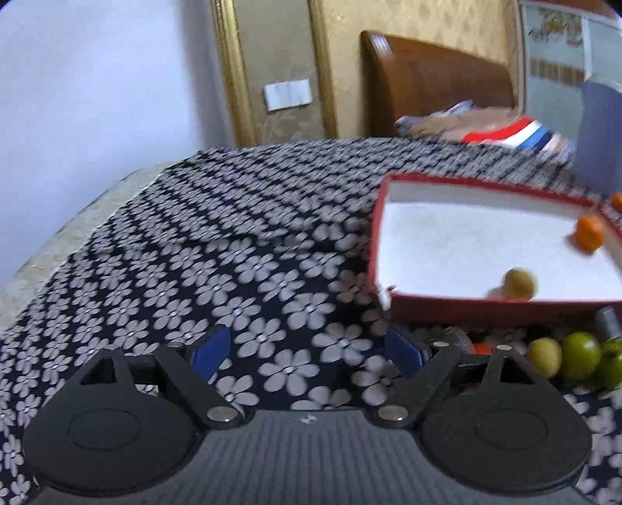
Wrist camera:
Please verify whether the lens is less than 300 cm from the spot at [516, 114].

Yep

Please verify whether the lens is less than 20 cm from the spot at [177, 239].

Nope

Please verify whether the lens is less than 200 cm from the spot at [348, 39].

Yep

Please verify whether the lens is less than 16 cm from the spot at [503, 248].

Nope

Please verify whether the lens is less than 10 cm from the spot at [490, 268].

Nope

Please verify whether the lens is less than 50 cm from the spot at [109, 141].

Nope

